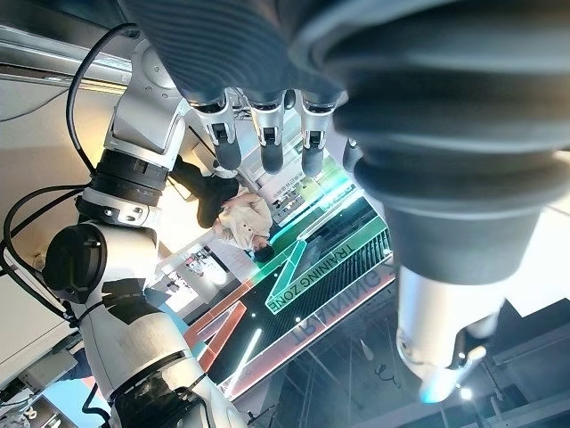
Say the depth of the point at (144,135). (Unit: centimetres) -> roughly 27.7 centimetres
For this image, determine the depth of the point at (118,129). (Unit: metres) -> roughly 0.271 metres
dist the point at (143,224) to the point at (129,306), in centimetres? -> roughly 9.2 centimetres
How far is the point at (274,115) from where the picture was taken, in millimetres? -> roughly 151 millimetres
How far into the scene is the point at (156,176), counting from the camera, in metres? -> roughly 0.313 metres
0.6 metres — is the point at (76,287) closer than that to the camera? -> yes
